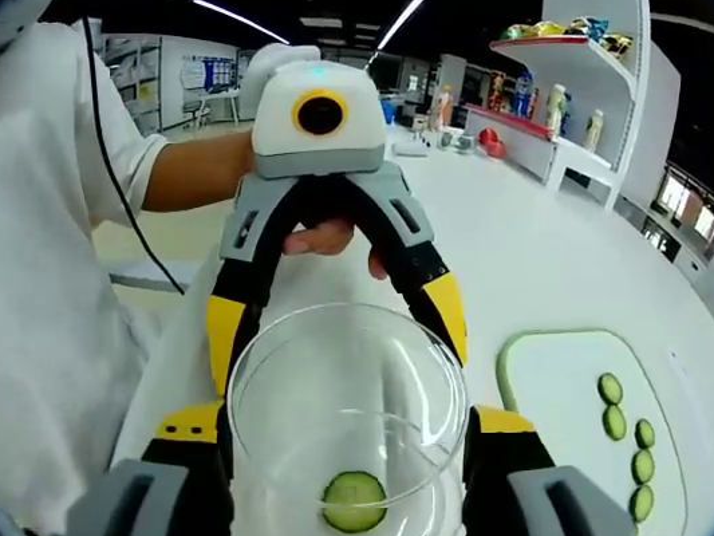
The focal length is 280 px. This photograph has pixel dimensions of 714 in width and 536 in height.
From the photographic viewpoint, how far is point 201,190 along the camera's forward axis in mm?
254

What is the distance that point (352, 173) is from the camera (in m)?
0.166

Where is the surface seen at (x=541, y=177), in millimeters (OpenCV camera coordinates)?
(572, -282, 707)

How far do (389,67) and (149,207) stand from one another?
675.0 cm

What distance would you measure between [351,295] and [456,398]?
131 mm

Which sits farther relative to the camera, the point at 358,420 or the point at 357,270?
the point at 357,270

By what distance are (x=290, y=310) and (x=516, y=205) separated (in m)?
0.474

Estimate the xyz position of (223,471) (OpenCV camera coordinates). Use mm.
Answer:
(-41, 62, 63)

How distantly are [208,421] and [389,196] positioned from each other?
5.73 inches

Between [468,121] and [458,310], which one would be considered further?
[468,121]

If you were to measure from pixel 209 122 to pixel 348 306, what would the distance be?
6851mm

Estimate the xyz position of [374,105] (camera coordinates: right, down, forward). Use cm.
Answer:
(0.9, -8.6, 13.1)

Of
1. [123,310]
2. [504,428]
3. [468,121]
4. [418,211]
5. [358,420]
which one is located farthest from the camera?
[468,121]

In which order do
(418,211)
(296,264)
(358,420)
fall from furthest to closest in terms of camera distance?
1. (296,264)
2. (418,211)
3. (358,420)

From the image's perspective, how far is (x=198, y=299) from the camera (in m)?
0.205

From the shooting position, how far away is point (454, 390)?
0.120 m

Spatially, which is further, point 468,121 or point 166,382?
point 468,121

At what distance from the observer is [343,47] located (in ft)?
16.152

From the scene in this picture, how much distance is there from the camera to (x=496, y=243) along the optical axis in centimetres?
33.8

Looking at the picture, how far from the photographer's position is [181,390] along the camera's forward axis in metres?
0.140

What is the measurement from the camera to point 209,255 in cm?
25.2

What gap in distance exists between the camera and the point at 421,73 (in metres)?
5.303

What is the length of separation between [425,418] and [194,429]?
0.102 m
